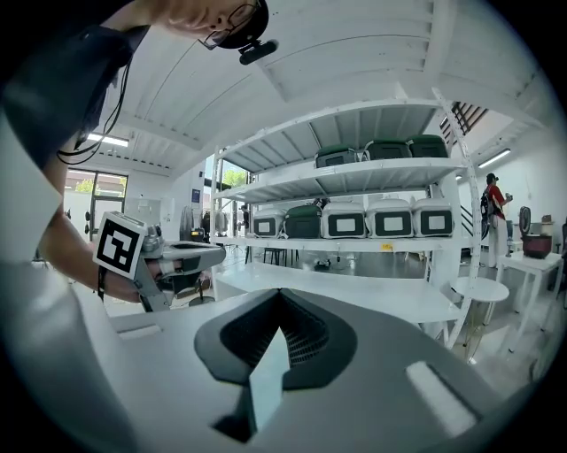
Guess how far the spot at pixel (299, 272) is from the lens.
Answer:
Approx. 135 cm.
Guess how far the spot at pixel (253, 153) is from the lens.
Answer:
Approx. 126 cm.
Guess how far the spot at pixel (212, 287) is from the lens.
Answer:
Approx. 216 cm.
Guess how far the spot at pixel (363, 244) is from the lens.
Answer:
Approx. 62 cm.
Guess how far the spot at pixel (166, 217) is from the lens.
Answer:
Approx. 300 cm.
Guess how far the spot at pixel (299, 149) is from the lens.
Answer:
Approx. 123 cm.
